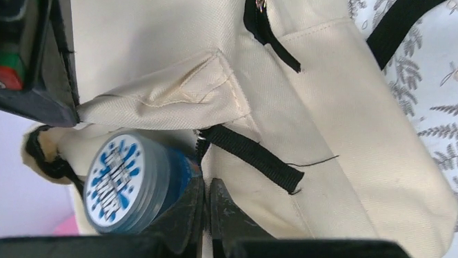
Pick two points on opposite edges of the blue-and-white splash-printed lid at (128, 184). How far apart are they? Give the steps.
Real size ≈ 6.6 cm
Edges: (90, 223), (166, 146)
Size in the image = √((166 - 90)² + (223 - 146)²) = 108 px
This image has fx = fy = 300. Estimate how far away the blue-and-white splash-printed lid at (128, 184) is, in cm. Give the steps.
Depth = focal length · real size / size in the image = 300 · 6.6 / 108 = 18.3 cm
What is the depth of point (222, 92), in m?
0.143
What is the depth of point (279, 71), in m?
0.160
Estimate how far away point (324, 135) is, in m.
0.171
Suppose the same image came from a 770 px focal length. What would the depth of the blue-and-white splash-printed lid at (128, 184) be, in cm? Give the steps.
Depth = focal length · real size / size in the image = 770 · 6.6 / 108 = 47.1 cm
